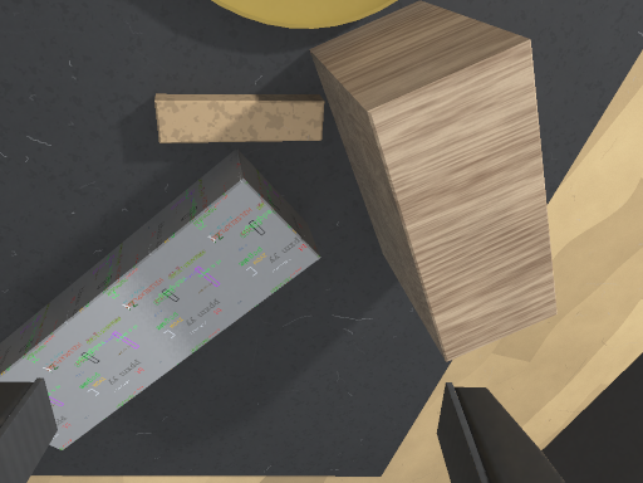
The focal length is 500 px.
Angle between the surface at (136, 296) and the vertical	90 degrees
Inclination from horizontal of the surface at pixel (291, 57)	0 degrees
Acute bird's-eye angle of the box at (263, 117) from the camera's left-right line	4 degrees
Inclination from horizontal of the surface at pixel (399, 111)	0 degrees
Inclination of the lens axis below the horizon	55 degrees
